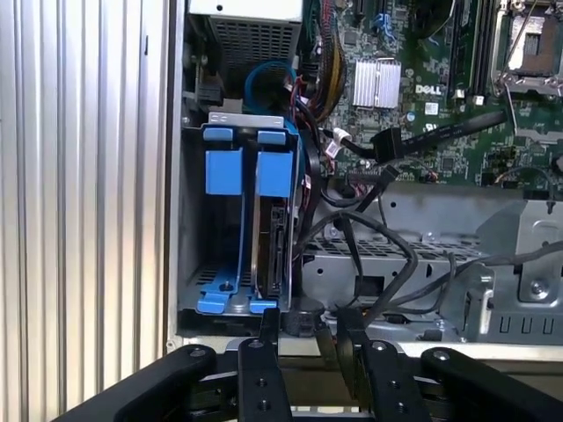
checking depth order, point (51, 96) or the slotted disk at pixel (274, 250) nearer the camera?
A) the slotted disk at pixel (274, 250)
B) point (51, 96)
A
please estimate depth for point (333, 263)
A) 0.164 metres
B) 0.274 metres
B
Under 0.8 metres from the camera, point (104, 246)?
A) Yes
B) No
A
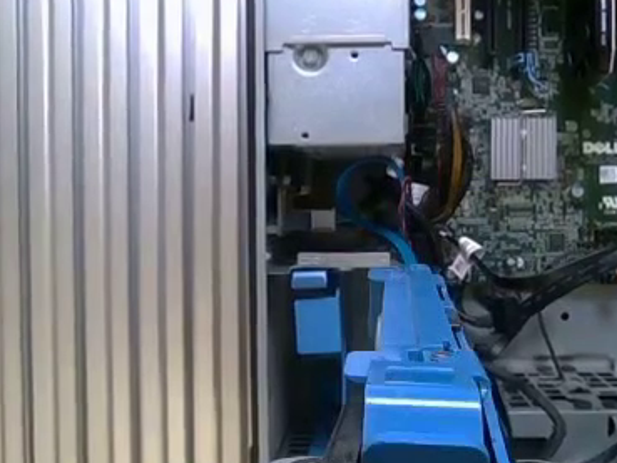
checking depth order, point (248, 156) or the disk at pixel (423, 427) nearer the camera?
A) point (248, 156)
B) the disk at pixel (423, 427)
B
please estimate depth for point (89, 132)
A) 0.479 metres
B) 0.266 metres
A
Under 0.2 metres from the camera, point (602, 328)?
A) Yes
B) No
B
